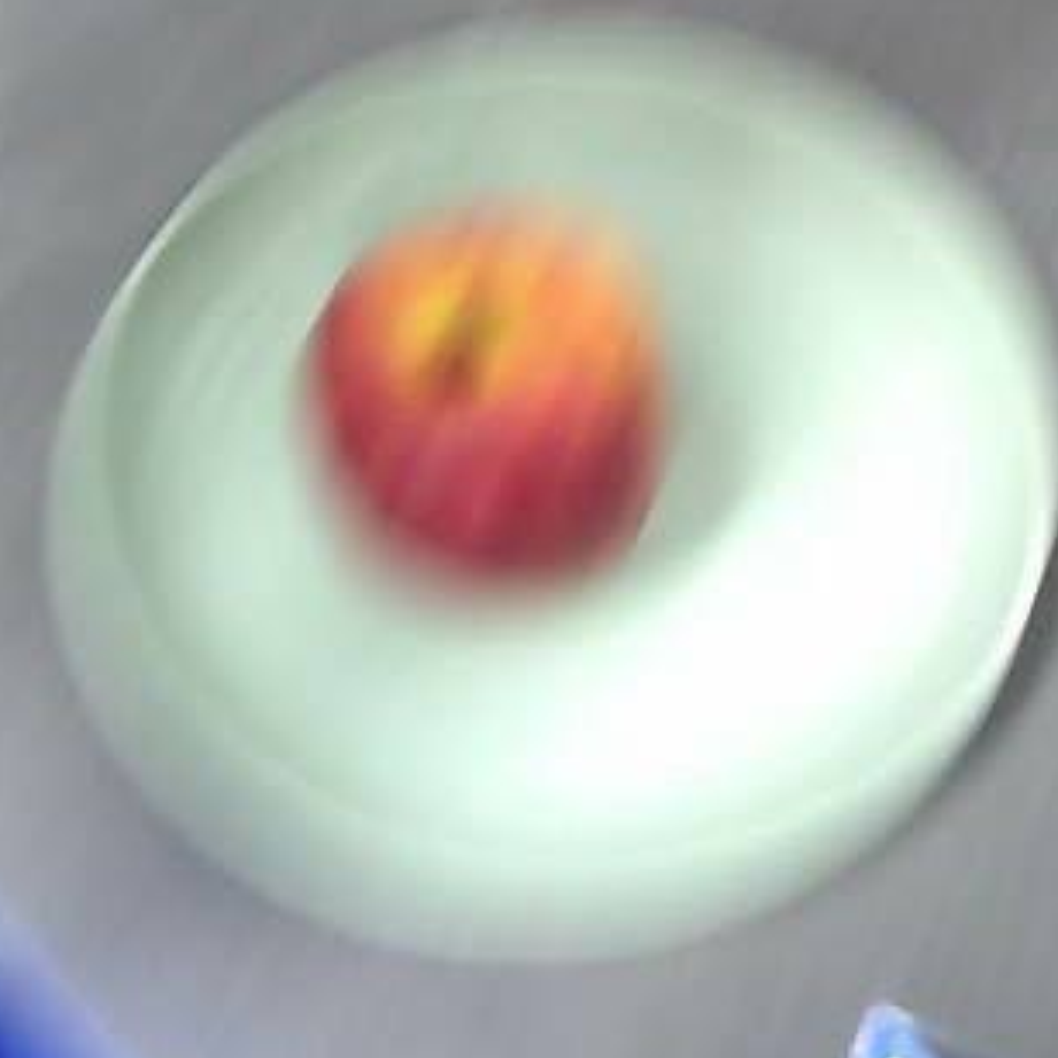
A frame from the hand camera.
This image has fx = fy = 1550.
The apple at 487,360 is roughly 6.5 centimetres across.
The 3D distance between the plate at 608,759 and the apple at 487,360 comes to 8.5 centimetres.
